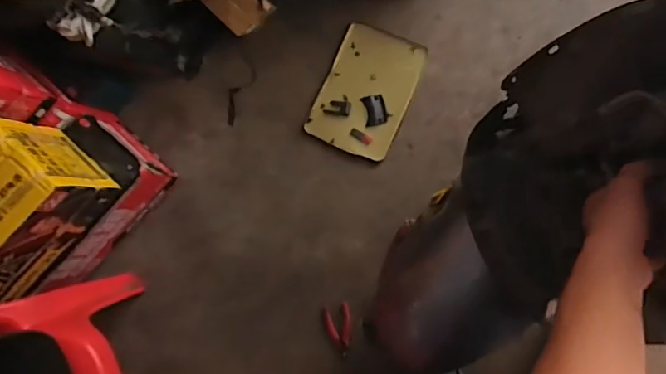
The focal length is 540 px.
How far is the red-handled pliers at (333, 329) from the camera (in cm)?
123.8
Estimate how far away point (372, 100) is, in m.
1.266
